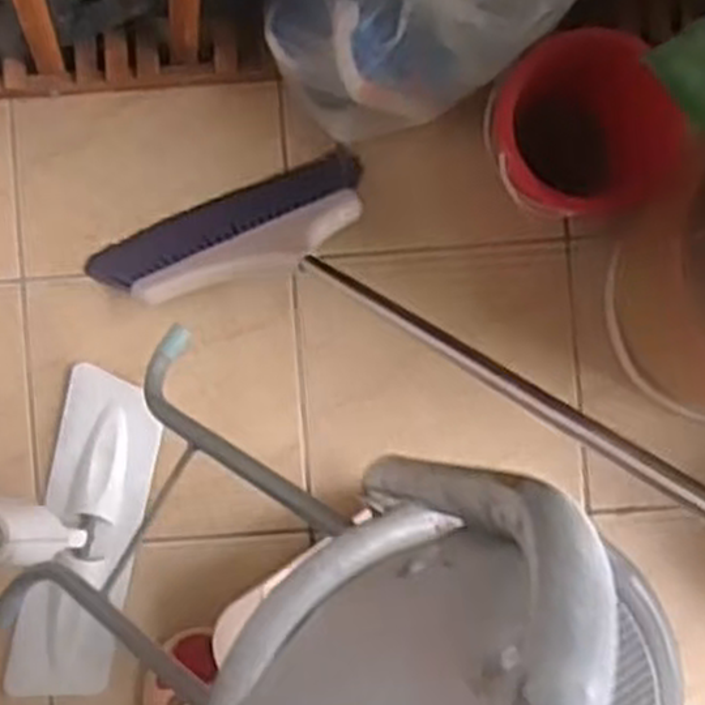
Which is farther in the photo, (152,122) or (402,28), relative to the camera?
(152,122)

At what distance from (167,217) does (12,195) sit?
18.4 centimetres

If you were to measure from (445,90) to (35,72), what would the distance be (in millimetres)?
450

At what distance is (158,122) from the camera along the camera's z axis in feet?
3.84

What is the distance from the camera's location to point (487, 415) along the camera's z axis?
1.09 metres

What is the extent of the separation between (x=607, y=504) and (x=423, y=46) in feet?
1.69

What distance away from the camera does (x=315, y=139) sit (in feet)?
3.81

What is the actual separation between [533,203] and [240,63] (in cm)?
35.3

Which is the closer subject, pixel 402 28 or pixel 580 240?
pixel 402 28

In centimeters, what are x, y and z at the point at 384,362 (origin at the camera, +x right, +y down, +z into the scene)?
(3.0, 1.2, 112.7)

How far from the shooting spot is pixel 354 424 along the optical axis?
1152mm

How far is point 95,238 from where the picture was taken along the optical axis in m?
1.15

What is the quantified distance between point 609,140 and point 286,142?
33.3 centimetres

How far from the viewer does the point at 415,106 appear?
1.06m

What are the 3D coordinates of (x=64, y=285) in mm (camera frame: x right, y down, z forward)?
(-331, -78, 1148)

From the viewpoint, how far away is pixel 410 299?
1.16 m

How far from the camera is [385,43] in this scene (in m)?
1.00

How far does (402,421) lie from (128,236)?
14.70 inches

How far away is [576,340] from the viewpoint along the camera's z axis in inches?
46.43

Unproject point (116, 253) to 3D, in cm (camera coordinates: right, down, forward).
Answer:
(-27.0, -11.3, 115.6)

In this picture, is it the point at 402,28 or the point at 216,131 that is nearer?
the point at 402,28
